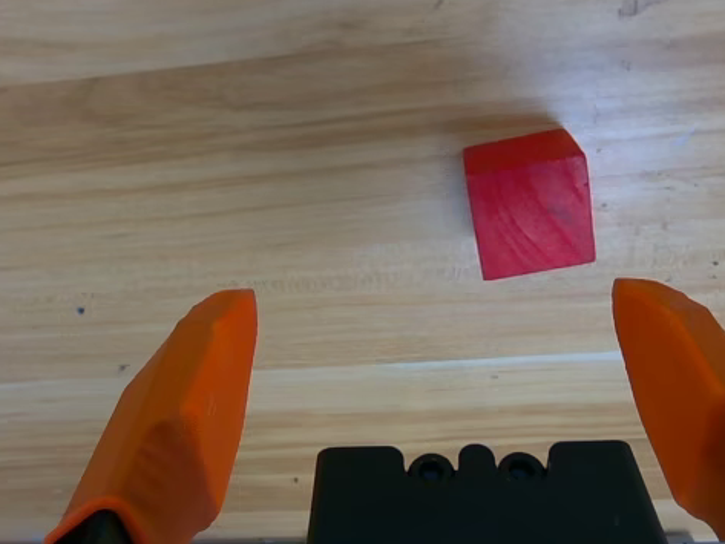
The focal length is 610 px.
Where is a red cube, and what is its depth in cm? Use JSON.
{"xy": [528, 183], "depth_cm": 20.0}
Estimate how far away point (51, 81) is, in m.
0.237
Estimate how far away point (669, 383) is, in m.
0.113
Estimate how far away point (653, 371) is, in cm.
12.0
